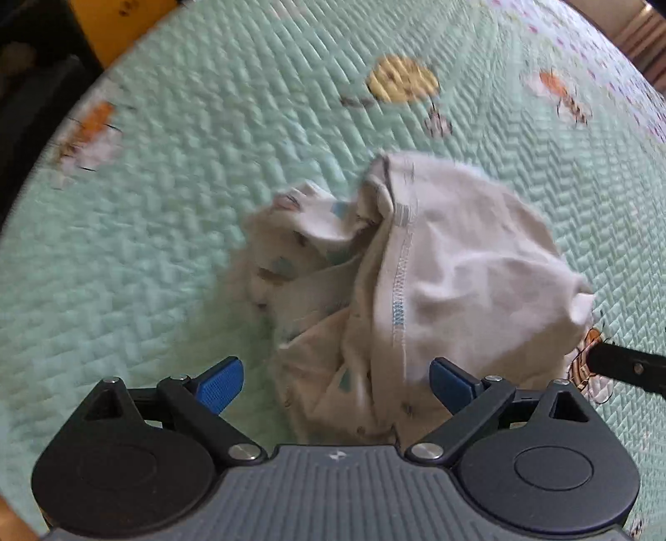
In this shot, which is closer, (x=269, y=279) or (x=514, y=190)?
(x=269, y=279)

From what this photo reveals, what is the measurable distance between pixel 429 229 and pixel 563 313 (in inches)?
3.44

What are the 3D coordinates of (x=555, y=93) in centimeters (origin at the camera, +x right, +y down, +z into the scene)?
(31.3, -28.0, 30.2)

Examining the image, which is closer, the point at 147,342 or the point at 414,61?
the point at 147,342

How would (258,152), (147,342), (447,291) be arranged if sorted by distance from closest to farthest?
1. (447,291)
2. (147,342)
3. (258,152)

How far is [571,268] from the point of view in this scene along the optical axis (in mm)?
245

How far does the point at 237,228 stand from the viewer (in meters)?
0.208

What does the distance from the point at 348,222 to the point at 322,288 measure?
0.123 feet

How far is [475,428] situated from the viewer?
0.227ft

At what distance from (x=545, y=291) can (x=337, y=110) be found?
211 millimetres

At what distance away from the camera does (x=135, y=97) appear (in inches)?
8.34

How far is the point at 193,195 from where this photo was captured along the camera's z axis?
8.14 inches

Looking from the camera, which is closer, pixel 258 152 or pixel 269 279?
pixel 269 279

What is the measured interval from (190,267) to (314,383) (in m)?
0.117

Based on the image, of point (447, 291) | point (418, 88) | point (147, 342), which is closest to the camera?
point (447, 291)

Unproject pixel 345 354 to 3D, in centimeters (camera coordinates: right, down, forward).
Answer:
(0.3, 3.3, 15.1)

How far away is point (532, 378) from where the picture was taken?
141 mm

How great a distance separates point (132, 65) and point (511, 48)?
0.503 meters

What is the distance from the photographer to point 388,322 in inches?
5.68

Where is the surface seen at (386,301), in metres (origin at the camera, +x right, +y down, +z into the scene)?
(0.023, 0.006, 0.147)

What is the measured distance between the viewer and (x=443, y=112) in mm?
253

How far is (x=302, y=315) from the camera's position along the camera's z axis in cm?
16.6

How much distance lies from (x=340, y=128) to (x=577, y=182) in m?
0.279
